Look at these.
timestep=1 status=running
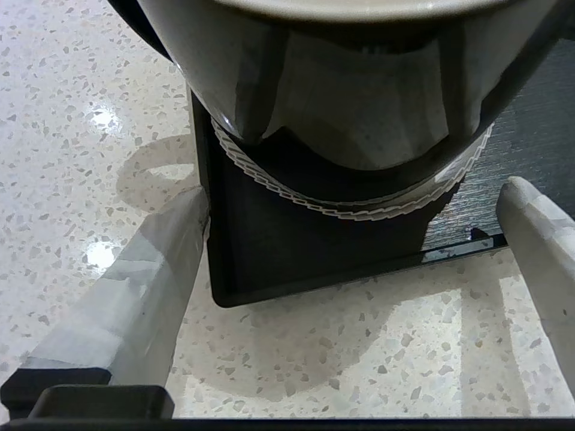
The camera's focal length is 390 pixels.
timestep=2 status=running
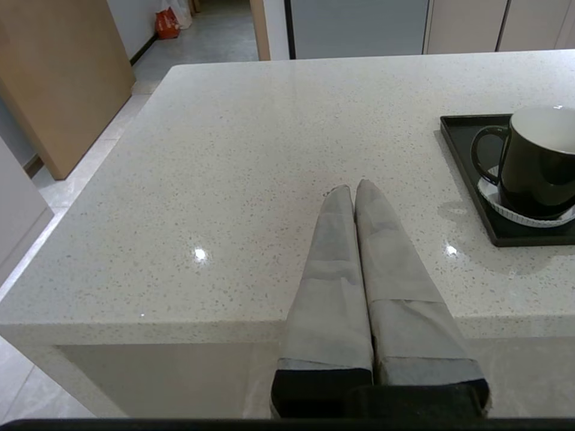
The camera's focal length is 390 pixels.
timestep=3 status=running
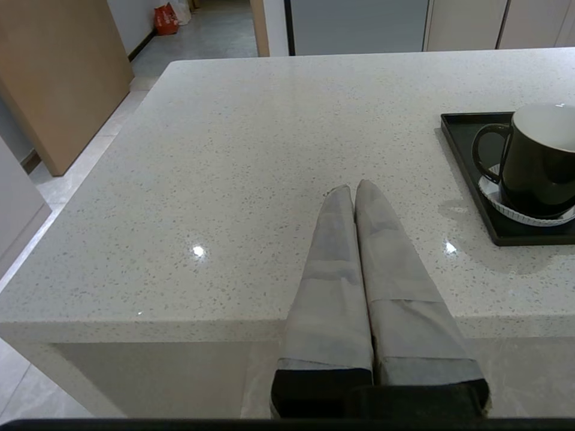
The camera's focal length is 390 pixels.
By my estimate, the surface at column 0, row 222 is 1643 millimeters from the camera.
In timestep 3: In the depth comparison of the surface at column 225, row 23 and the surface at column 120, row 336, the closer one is the surface at column 120, row 336.
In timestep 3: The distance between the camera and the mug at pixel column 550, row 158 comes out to 322 millimeters.
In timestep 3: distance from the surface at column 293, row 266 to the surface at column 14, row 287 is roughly 278 millimeters
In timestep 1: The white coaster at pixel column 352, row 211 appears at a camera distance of 135 millimeters.
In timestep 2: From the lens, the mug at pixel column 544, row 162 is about 329 millimeters away.
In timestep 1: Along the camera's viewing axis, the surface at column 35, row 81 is 202 millimeters out.
